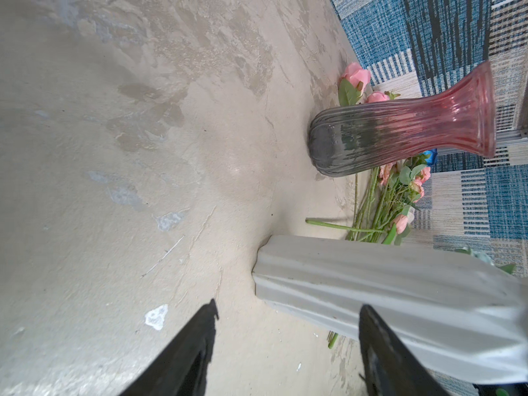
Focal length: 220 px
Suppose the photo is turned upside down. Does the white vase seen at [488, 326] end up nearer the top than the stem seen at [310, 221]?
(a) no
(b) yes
b
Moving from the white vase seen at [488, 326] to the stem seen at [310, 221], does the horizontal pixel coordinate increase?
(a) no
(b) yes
a
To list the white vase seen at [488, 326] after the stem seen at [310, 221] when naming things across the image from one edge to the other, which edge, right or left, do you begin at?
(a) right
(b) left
b
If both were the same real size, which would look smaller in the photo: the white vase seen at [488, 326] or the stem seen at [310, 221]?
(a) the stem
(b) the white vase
a
